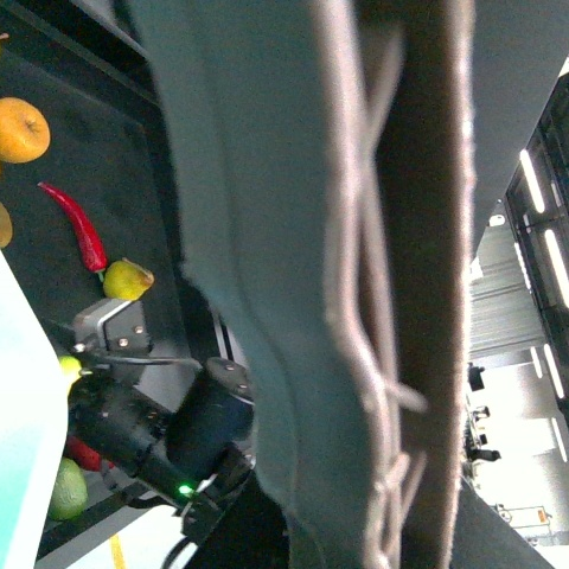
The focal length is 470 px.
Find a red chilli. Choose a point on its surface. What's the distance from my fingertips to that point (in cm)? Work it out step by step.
Where the fingertips would meet: pixel (334, 390), depth ~ 10.2 cm
Red chilli: pixel (89, 243), depth ~ 71.7 cm
Ahead = object depth - fingertip depth = 71.7 - 10.2 = 61.5 cm
Right of the fingertips ~ -31.9 cm
Down from the fingertips ~ -9.3 cm
Straight-line distance = sqrt(ahead**2 + right**2 + down**2) = sqrt(61.5**2 + (-31.9)**2 + (-9.3)**2) = 69.9 cm
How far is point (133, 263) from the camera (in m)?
0.778
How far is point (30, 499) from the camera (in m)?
0.208
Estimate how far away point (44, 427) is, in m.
0.228
